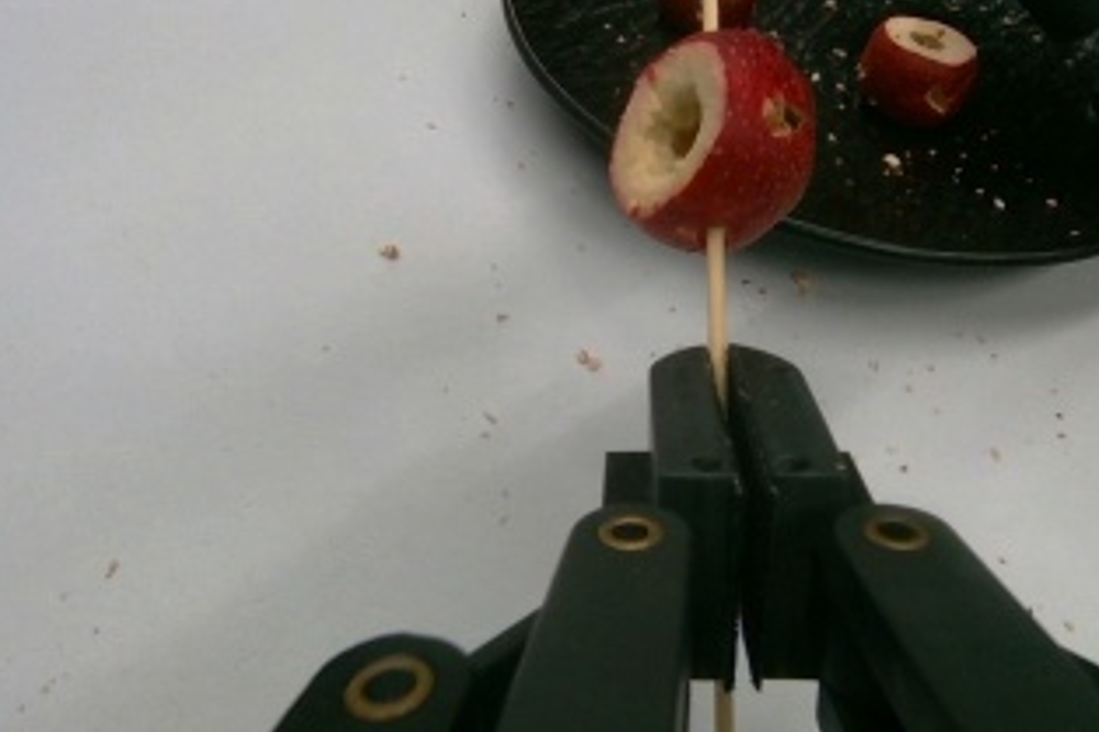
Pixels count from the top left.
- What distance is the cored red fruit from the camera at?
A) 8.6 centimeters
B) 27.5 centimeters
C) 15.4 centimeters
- A
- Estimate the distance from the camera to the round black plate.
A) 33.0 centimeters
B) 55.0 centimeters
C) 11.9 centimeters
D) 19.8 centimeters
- D
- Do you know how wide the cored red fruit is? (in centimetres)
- 2.6 centimeters
